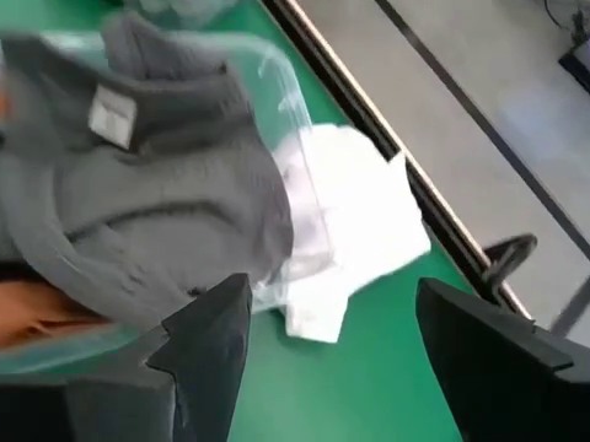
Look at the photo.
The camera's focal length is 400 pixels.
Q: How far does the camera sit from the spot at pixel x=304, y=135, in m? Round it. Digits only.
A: 0.3
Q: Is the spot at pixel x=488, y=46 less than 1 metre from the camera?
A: Nope.
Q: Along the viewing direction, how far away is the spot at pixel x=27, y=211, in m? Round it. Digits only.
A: 0.2
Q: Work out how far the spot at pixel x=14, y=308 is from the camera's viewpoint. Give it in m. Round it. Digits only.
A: 0.2
